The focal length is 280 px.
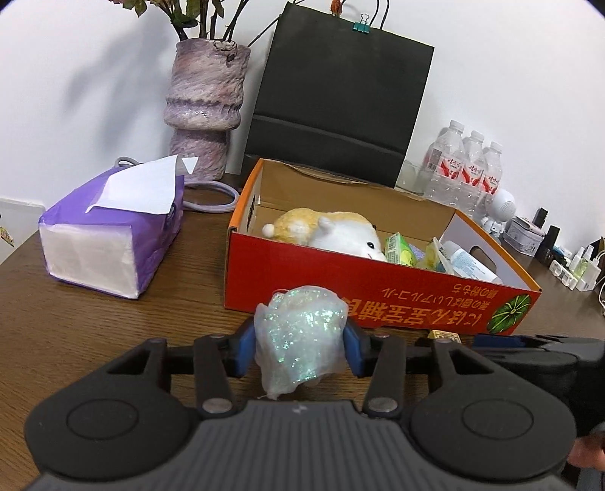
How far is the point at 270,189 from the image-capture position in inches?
15.28

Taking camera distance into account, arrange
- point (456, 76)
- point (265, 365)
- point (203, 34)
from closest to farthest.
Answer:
point (265, 365) < point (203, 34) < point (456, 76)

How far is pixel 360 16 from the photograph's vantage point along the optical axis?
1.255 feet

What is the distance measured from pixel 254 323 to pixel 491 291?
0.693 ft

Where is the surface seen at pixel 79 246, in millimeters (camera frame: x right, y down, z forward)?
(-164, -6, 163)

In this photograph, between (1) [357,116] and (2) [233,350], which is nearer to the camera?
(2) [233,350]

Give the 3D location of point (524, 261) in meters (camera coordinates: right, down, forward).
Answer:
(0.554, 0.018, 0.539)

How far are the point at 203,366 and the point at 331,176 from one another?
1.134 feet

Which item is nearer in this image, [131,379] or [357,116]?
[131,379]

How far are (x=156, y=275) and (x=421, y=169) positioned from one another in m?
0.535

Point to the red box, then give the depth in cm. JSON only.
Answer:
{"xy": [378, 302], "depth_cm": 21.1}

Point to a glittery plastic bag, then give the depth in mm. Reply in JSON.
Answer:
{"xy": [301, 329], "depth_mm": 126}

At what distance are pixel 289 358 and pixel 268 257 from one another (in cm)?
8.0

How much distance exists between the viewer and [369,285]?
201 mm

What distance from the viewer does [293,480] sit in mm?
37

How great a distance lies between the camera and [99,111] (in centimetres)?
43.7

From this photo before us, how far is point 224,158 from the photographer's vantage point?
0.457 m

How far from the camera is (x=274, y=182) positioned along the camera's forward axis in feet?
1.260

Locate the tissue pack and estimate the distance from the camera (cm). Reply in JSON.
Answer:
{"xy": [110, 234], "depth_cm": 16.2}

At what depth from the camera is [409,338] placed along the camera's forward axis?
9.01 inches
